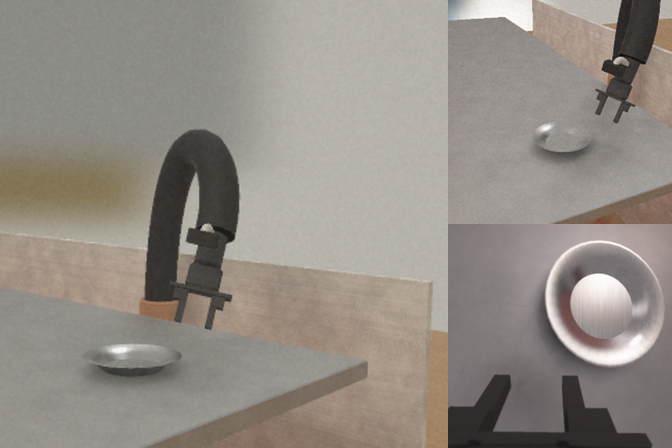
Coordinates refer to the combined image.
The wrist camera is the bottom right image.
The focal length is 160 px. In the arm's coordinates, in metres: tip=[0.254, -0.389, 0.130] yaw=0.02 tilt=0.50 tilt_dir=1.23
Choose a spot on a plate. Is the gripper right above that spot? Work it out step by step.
Plate: pixel (605, 303)
Where the gripper would land: (532, 373)
Gap right in the image ~ 0.085 m
Gap up in the image ~ 0.083 m
Image right, in the arm's axes = (cos(yaw), sin(yaw)) = (cos(0.02), sin(0.02)) = (1.000, 0.020)
Image up, in the arm's axes = (-sin(yaw), cos(yaw)) = (-0.020, 1.000)
Move = gap right * image right + gap up * image up = 0.085 * (1.000, 0.020) + 0.083 * (-0.020, 1.000) = (0.083, 0.085) m
Target = tip + move = (0.254, -0.389) + (0.083, 0.085) = (0.337, -0.304) m
Distance to move = sqrt(0.083**2 + 0.085**2) = 0.119 m
Lined up (within 0.02 m)? 0.119 >= 0.02, so no
